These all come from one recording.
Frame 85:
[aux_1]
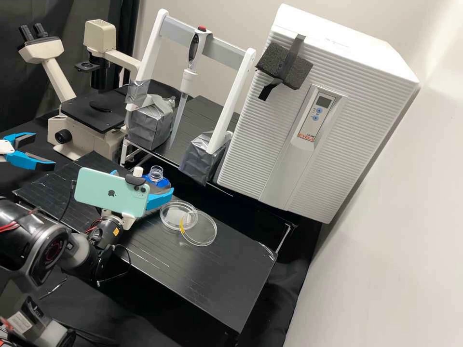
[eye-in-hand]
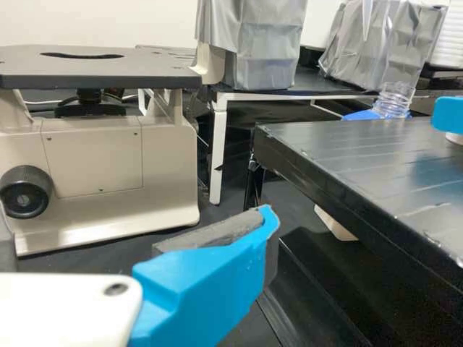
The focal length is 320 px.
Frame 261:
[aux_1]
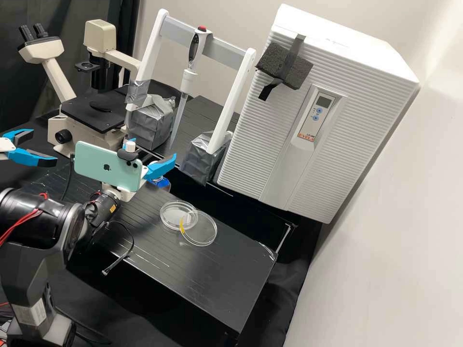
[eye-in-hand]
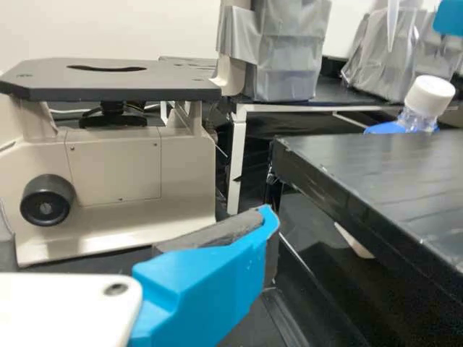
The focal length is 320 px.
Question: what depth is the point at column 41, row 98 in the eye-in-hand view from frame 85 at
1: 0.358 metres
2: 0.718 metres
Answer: 2

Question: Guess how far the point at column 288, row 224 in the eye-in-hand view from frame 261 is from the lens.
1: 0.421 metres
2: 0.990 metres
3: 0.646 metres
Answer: 1

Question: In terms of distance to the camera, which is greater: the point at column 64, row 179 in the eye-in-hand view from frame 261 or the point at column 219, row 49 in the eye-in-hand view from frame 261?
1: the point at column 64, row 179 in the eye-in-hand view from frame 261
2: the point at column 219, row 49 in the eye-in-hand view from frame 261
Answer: 2

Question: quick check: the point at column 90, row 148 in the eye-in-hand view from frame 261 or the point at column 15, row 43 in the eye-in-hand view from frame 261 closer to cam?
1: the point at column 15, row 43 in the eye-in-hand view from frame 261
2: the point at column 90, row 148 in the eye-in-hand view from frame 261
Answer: 2

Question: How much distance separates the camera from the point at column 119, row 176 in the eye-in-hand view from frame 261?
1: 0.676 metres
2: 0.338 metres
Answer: 2

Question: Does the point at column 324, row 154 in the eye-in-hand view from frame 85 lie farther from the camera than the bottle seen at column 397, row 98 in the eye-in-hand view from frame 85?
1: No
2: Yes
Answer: 1

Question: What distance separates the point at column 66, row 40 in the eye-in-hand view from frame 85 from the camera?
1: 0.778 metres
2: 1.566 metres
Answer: 1

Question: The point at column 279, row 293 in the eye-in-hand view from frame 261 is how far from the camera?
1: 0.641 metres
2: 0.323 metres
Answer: 2

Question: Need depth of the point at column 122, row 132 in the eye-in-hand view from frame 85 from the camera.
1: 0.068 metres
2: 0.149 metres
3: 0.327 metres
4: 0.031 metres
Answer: 3

